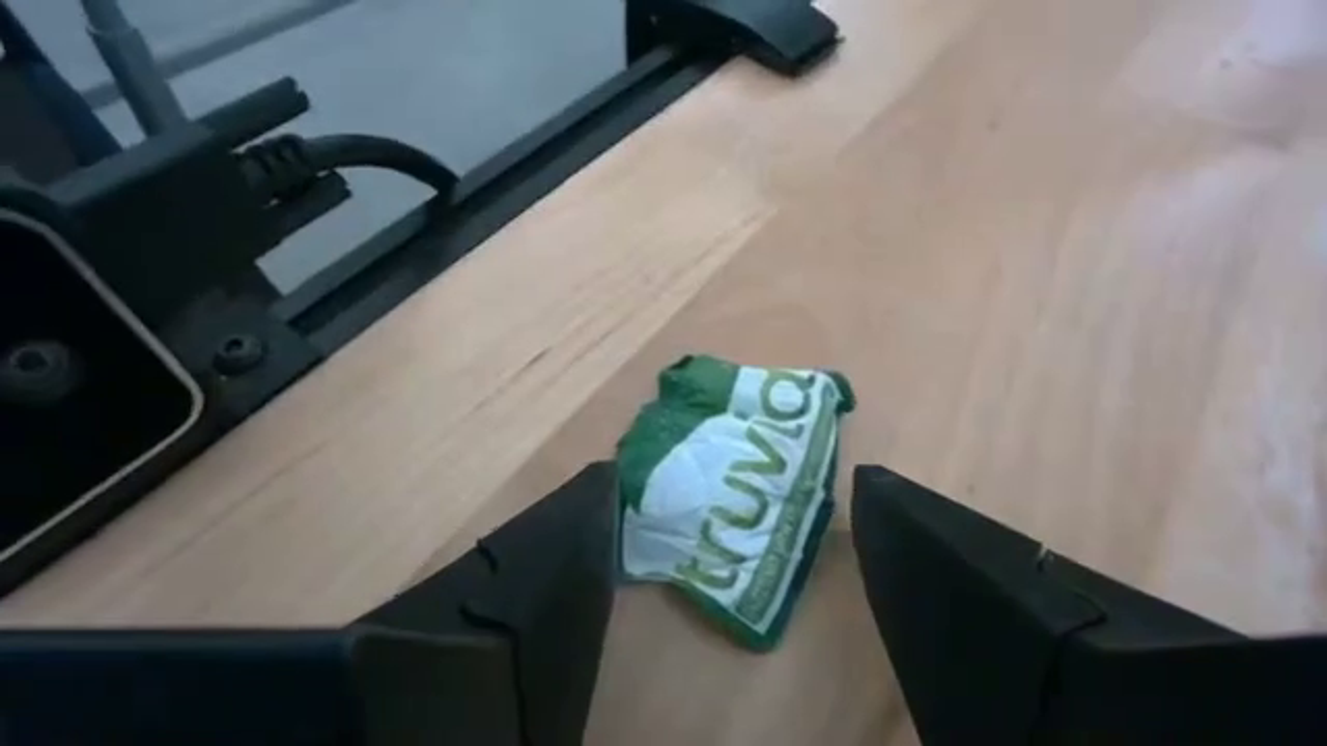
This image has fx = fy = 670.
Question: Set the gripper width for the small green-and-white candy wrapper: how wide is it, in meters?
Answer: 0.03 metres

